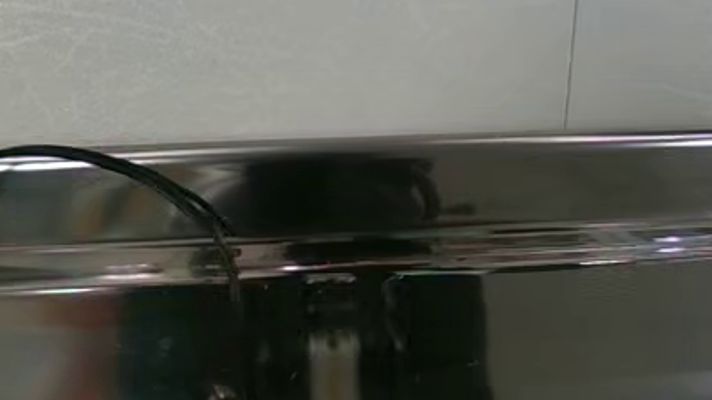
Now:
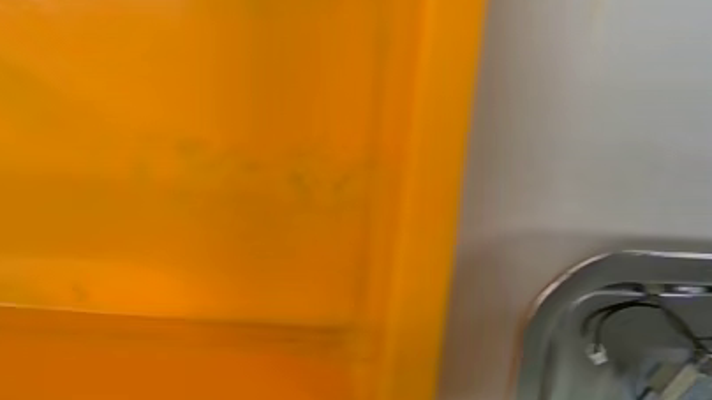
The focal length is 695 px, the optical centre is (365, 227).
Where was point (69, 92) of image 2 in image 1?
out of view
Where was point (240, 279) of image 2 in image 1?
out of view
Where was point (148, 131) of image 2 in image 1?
out of view
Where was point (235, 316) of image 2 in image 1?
out of view
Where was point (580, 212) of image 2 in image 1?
out of view
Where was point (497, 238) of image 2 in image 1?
out of view
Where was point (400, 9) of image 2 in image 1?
out of view
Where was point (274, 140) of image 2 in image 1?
out of view
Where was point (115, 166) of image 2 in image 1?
out of view
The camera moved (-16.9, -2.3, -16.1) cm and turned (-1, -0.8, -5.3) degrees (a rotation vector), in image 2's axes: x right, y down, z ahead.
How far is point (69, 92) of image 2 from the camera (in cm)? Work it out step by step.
Same point in image 1: out of view, so can't triangulate
Estimated depth ≈ 24.2 cm
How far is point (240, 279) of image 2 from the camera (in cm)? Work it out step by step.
Same point in image 1: out of view, so can't triangulate
Estimated depth ≈ 26.7 cm
